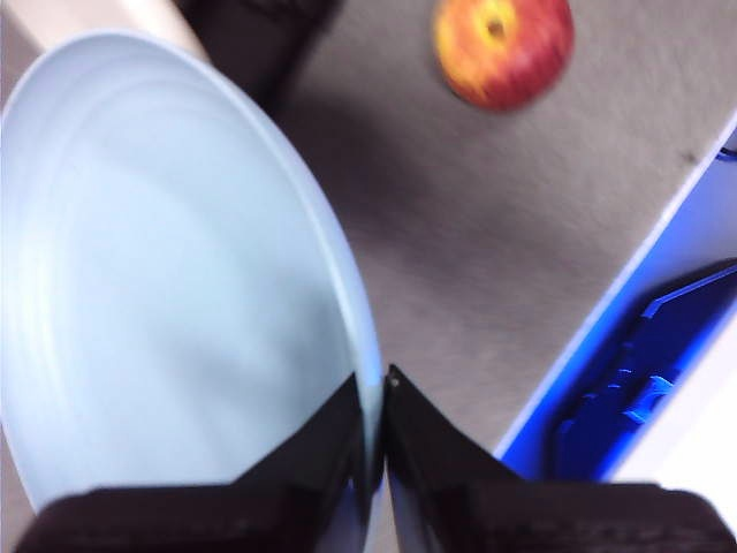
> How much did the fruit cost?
I can't tell the fruit's price from the photo.
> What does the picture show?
A dark gripper holds a pale blue plate by its rim above a greyish surface, with a red and yellow fruit at the top and a bright blue and white object on the right.
> Tell me the distance from the camera to the spot at pixel x=263, y=214. (in centimeters)
15.2
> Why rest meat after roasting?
Resting lets the juices settle, so less liquid runs out when the meat is cut.
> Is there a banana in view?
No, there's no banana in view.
> I want to know how far the apple at pixel x=503, y=50 is from the camera. (in centimeters)
28.4
